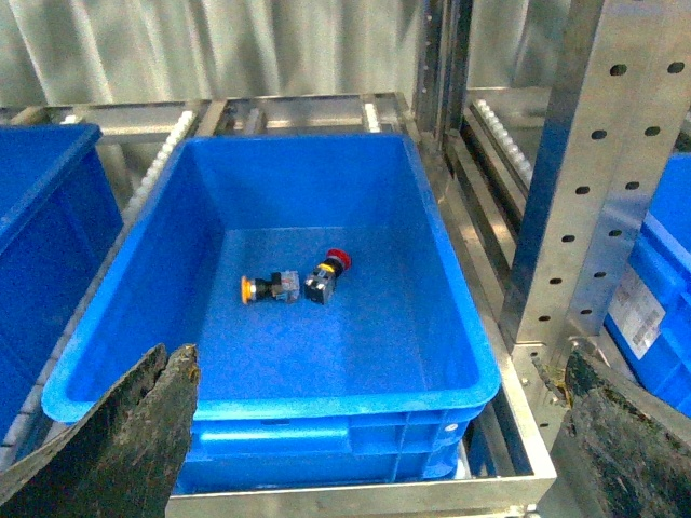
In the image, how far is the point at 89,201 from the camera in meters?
0.635

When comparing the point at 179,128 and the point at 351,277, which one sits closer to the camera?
the point at 351,277

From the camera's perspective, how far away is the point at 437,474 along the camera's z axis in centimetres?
39.0

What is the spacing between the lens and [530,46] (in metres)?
1.098

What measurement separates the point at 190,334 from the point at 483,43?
1.009 m

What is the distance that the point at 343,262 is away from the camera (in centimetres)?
62.8

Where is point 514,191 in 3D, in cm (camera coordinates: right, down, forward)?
(31.5, -13.6, 80.2)

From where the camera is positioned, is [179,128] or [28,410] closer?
[28,410]

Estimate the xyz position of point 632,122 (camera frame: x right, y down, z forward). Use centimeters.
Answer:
(22.4, -11.1, 33.3)

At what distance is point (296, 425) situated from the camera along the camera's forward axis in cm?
30.1

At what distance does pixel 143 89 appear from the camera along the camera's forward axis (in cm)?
114.4

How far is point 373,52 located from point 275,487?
103.5cm

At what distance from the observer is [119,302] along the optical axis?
0.399 metres

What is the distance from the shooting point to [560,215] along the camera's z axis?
38.0cm

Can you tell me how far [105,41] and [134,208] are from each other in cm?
60.4

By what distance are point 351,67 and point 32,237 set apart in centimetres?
86.5

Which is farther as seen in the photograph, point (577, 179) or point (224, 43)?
point (224, 43)
